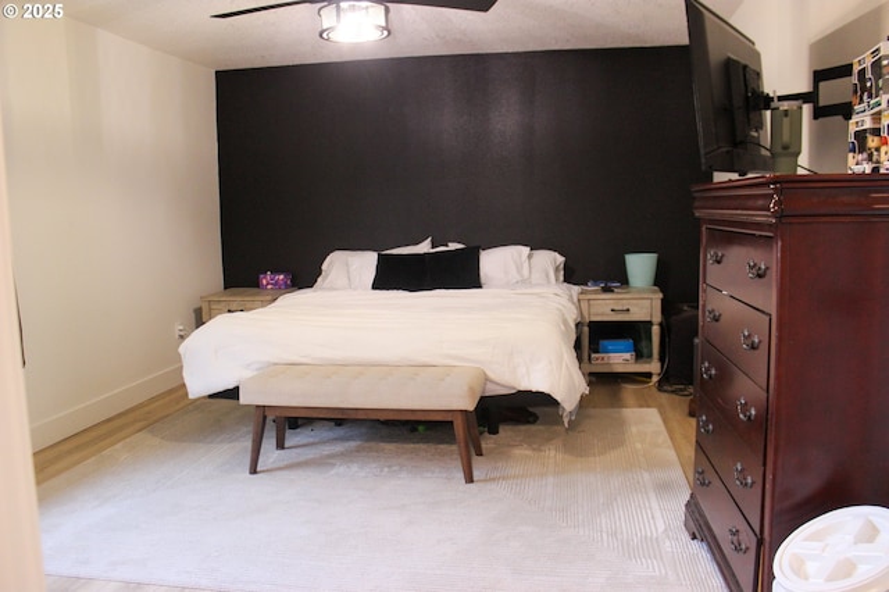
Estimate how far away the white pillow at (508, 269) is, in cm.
476.6
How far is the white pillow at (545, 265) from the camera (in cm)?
481.6
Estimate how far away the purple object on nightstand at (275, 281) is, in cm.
527.7
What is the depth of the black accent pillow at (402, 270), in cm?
473.0
